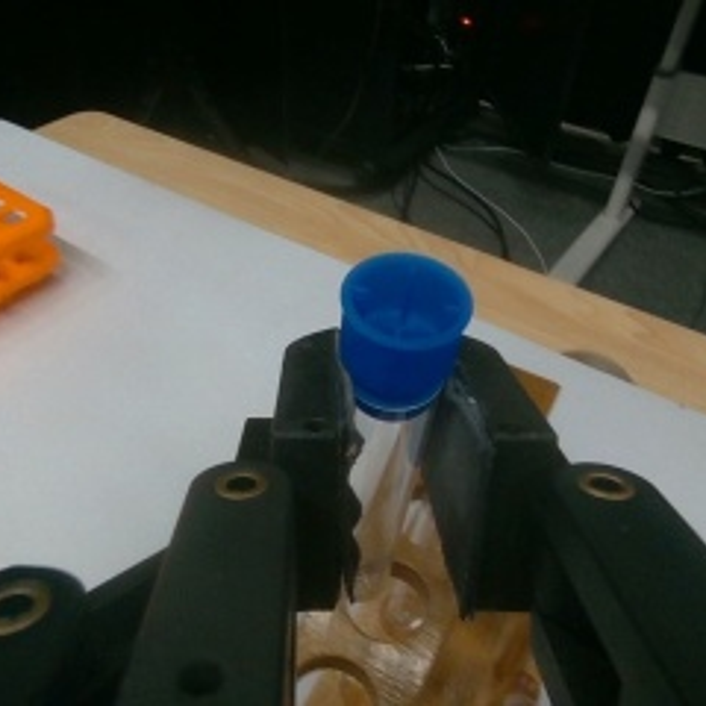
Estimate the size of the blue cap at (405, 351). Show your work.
Real size ≈ 1.9 cm
Endpoints: (405, 254), (405, 416)
Size in the image = 416 - 254 = 162 px
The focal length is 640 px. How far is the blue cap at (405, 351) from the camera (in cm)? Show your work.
Depth = focal length · real size / size in the image = 640 · 1.9 / 162 = 7.5 cm
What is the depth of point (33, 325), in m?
0.38
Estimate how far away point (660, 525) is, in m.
0.06
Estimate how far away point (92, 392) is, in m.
0.34
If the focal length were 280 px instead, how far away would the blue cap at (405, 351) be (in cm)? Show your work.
Depth = focal length · real size / size in the image = 280 · 1.9 / 162 = 3.3 cm
